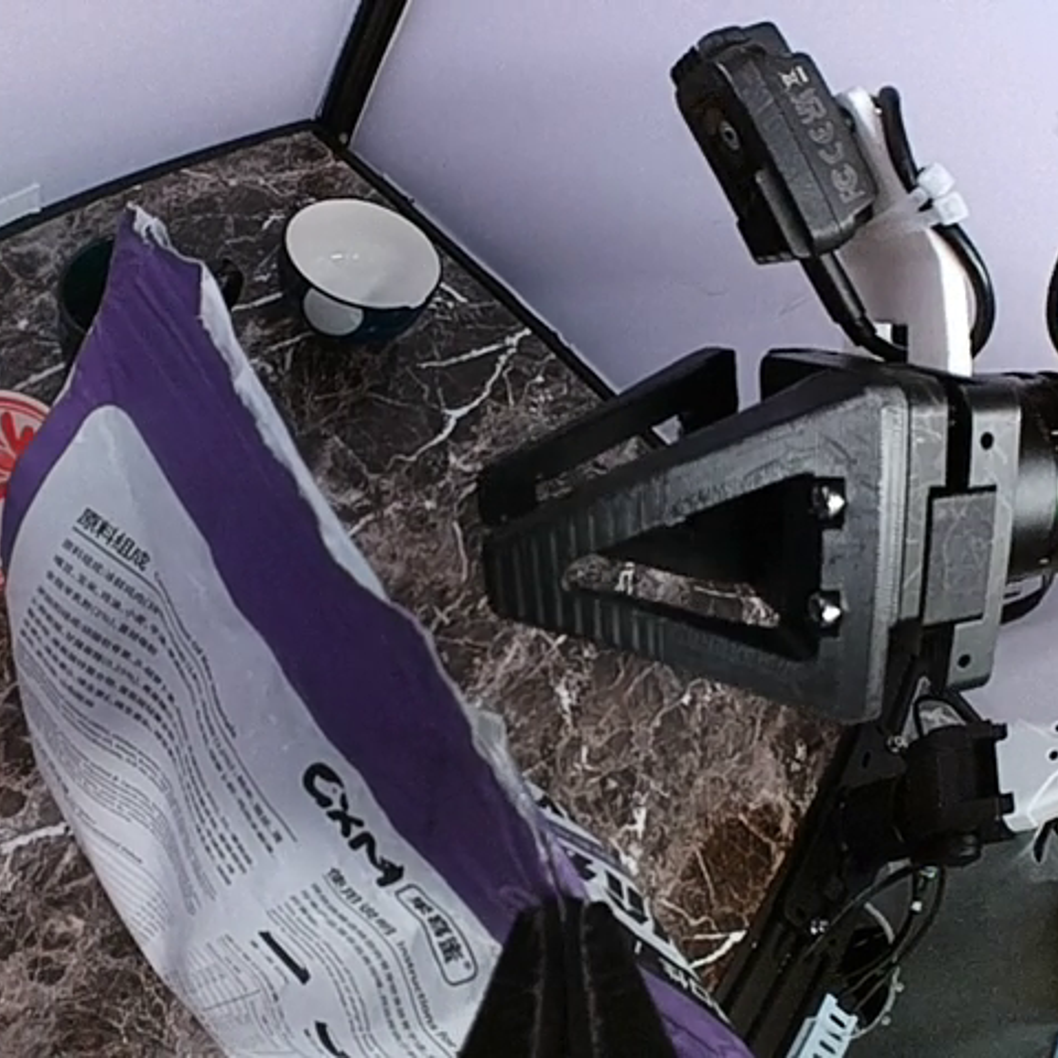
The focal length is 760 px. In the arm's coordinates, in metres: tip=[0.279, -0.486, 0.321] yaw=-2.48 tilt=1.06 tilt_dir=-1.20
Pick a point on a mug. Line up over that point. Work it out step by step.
Mug: at (84, 274)
Where the gripper would land: (426, 942)
Offset right in the picture ~ -0.187 m
Offset up in the picture ~ 0.315 m
Picture right, in the arm's axes = (cos(yaw), sin(yaw)) = (cos(-2.48), sin(-2.48)) = (-0.789, -0.614)
Picture up, in the arm's axes = (-sin(yaw), cos(yaw)) = (0.614, -0.789)
Move = offset right * picture right + offset up * picture up = -0.187 * (-0.789, -0.614) + 0.315 * (0.614, -0.789) = (0.341, -0.134) m
Target = tip + move = (0.279, -0.486) + (0.341, -0.134) = (0.620, -0.620) m
Length of the move = sqrt(0.341**2 + (-0.134)**2) = 0.366 m
Lined up before the move (within 0.02 m)? 0.366 >= 0.02, so no
